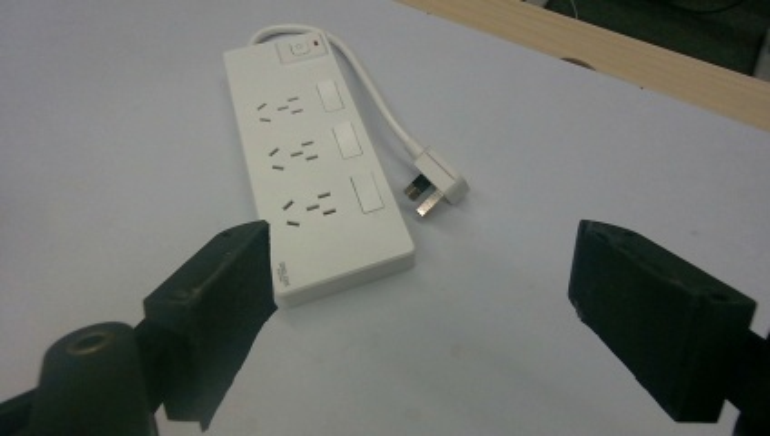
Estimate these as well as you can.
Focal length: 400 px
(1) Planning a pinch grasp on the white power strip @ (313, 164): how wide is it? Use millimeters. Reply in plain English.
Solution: In reality, the white power strip @ (313, 164) is 84 millimeters wide.
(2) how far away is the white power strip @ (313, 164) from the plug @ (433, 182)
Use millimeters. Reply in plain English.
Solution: Between the plug @ (433, 182) and the white power strip @ (313, 164), the distance is 81 millimeters.
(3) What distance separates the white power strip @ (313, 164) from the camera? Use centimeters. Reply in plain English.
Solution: The white power strip @ (313, 164) has a depth from the camera of 26.4 centimeters.
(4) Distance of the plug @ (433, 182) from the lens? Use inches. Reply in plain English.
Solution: The plug @ (433, 182) is at a depth of 9.9 inches.
